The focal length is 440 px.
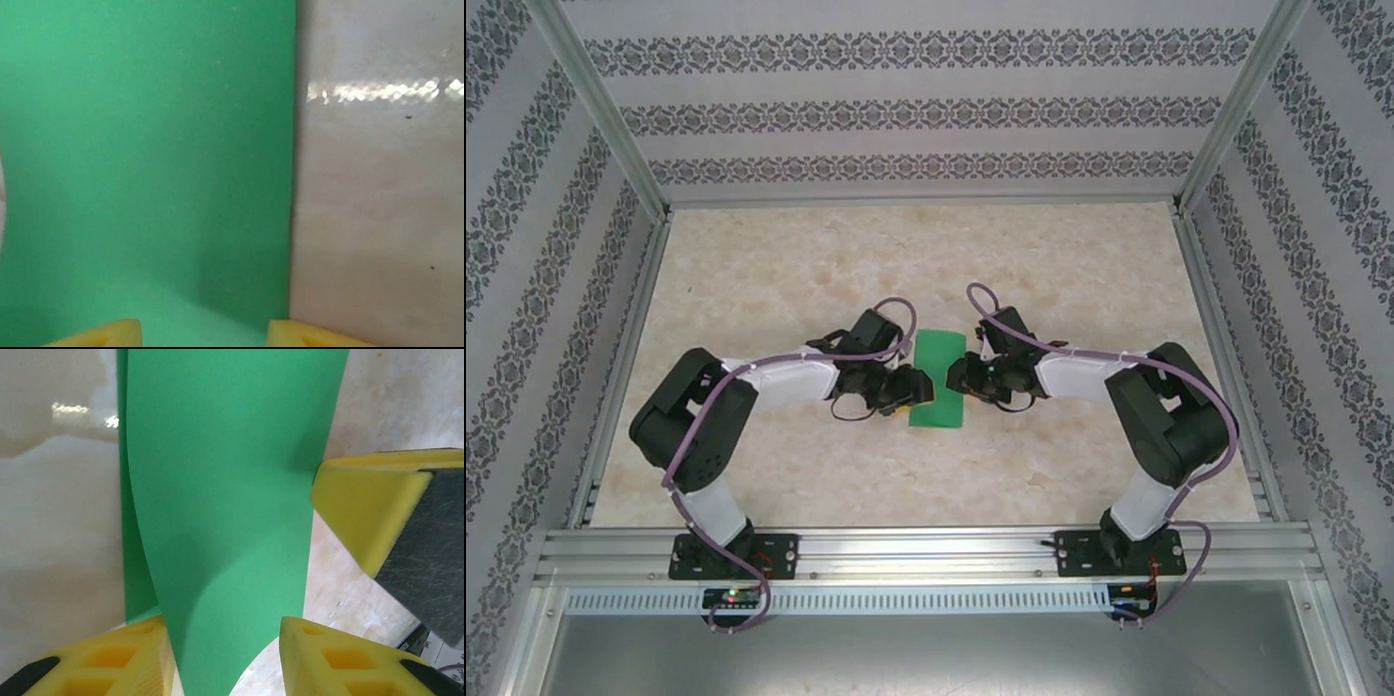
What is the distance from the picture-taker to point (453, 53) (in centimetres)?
6.6

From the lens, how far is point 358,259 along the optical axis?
8.0 centimetres

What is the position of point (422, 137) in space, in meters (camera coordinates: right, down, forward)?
(0.030, -0.006, 0.071)

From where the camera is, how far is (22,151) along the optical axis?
0.124 metres

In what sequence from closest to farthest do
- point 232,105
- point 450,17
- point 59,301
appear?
point 450,17
point 232,105
point 59,301

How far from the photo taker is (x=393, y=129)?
0.238 feet

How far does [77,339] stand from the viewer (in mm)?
78

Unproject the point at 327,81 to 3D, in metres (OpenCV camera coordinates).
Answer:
(0.016, -0.016, 0.077)

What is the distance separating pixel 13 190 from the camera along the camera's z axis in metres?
0.130

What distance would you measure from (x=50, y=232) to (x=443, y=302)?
0.330 feet

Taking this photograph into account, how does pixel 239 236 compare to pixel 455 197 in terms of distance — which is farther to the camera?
pixel 239 236

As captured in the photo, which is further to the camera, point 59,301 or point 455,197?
point 59,301

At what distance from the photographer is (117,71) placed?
99mm

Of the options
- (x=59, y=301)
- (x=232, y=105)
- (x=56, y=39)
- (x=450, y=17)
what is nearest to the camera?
(x=450, y=17)

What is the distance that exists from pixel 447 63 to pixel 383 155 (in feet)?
0.055

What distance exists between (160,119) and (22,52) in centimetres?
5.0

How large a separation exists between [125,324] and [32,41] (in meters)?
0.077

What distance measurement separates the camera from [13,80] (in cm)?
11.9

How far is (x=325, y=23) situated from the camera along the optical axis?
0.244ft

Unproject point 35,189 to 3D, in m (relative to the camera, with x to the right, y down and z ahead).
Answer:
(-0.057, 0.005, 0.124)

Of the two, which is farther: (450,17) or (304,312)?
(304,312)

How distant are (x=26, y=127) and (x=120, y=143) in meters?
0.037
